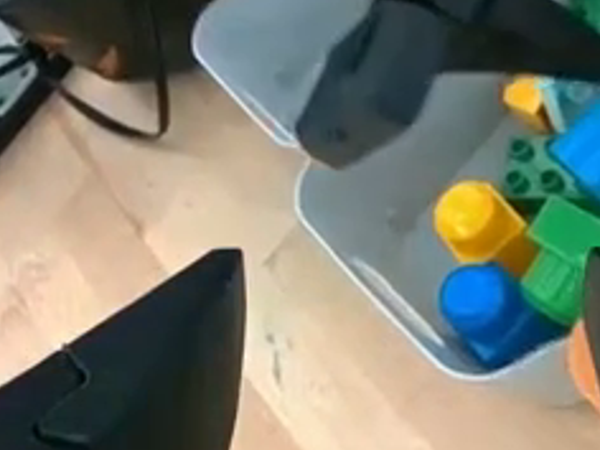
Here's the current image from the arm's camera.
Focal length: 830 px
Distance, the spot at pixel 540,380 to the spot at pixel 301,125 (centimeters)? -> About 13.3 cm
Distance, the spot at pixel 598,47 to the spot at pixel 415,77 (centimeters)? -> About 8.2 cm
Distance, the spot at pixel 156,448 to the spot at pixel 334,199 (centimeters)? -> About 30.2 cm
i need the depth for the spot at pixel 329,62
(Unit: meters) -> About 0.234 m
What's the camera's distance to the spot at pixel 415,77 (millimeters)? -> About 214 mm
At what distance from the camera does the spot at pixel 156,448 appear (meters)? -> About 0.072 m
